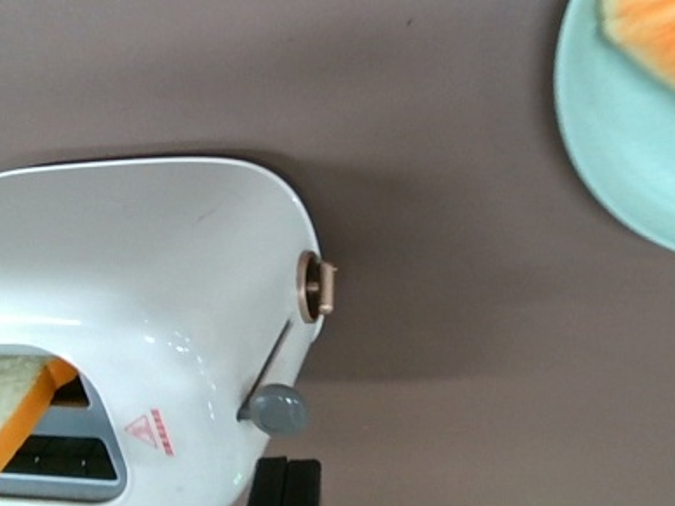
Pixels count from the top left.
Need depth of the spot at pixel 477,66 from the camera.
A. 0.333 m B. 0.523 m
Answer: A. 0.333 m
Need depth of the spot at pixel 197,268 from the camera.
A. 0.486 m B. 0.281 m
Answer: B. 0.281 m
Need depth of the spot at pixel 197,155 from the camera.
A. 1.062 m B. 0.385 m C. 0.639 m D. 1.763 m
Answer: B. 0.385 m
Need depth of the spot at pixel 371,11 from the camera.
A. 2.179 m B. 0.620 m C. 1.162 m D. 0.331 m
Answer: D. 0.331 m
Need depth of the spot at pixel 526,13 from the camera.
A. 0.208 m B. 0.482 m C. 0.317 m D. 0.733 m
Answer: C. 0.317 m
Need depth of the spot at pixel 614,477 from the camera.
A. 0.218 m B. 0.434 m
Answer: B. 0.434 m
